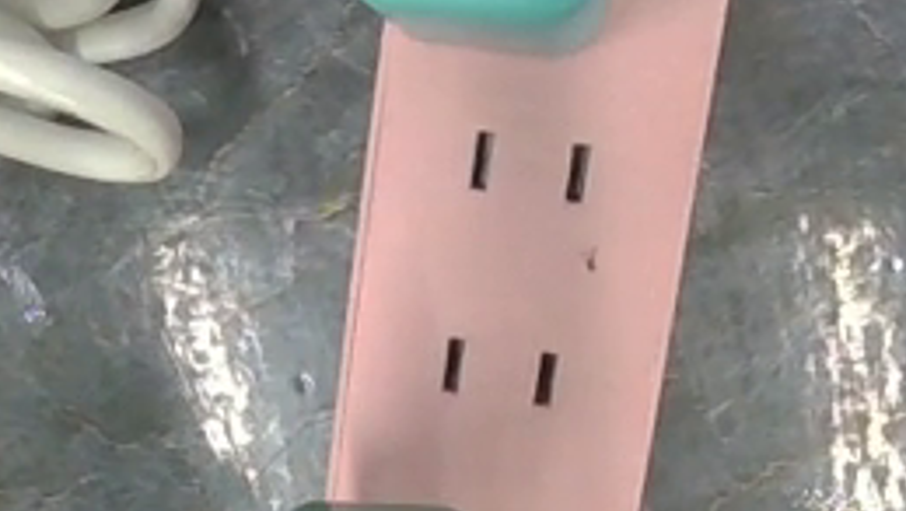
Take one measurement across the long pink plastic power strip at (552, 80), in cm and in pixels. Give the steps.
Real span ≈ 4.3 cm
Edge pixels: (384, 52), (708, 106)
Span in pixels = √((708 - 384)² + (106 - 52)²) = 328 px
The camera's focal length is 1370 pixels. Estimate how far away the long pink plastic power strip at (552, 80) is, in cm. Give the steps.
Distance from the camera = focal length × real span / span in pixels = 1370 × 4.3 / 328 = 18.0 cm
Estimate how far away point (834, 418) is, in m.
0.21
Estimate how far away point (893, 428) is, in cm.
20.8
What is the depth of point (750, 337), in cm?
20.8
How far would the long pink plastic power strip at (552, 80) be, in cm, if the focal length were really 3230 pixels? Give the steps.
Distance from the camera = focal length × real span / span in pixels = 3230 × 4.3 / 328 = 42.3 cm
